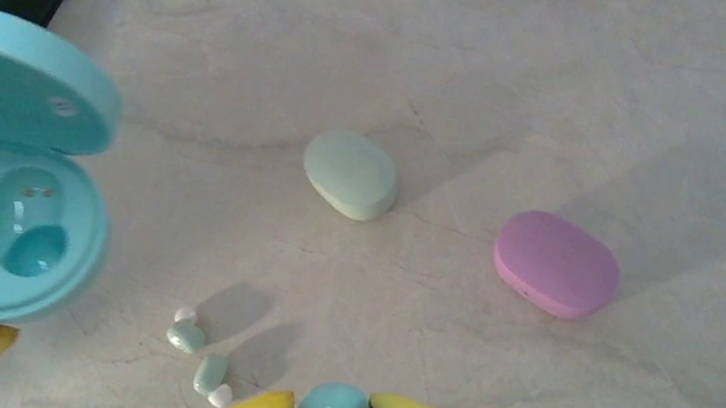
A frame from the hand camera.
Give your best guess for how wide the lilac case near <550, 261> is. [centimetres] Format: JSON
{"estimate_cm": 5.8}
